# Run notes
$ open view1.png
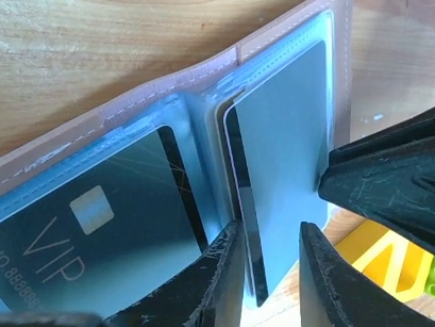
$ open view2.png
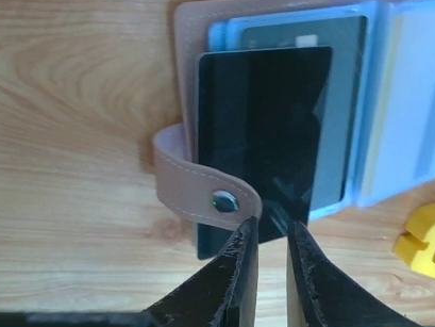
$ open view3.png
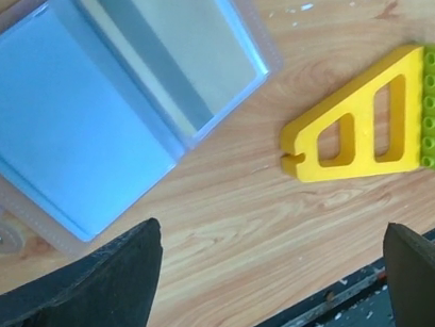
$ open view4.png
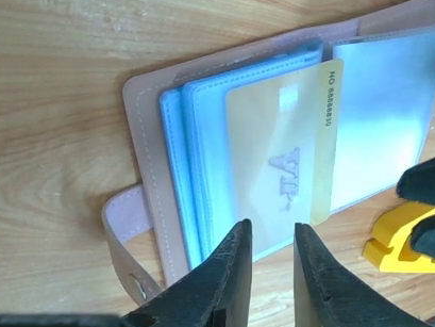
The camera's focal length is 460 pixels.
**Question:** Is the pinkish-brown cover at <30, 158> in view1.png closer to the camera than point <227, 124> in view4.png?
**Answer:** Yes.

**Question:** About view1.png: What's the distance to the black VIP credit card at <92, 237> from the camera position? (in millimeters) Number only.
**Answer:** 118

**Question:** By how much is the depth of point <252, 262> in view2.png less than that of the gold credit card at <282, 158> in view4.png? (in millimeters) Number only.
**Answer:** 77

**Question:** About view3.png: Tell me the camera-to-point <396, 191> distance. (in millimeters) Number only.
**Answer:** 370

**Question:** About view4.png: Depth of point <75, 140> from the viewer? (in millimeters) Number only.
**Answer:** 153

